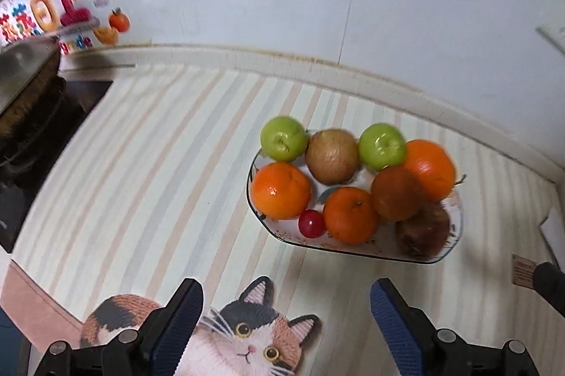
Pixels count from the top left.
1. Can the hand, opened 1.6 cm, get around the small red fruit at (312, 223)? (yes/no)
no
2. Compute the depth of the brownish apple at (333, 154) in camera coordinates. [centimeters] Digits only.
28.6
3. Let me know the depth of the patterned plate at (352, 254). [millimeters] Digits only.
289
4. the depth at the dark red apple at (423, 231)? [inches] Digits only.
9.9
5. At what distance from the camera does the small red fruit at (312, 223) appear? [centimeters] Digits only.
28.1
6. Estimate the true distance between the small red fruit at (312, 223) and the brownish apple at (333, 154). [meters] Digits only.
0.079
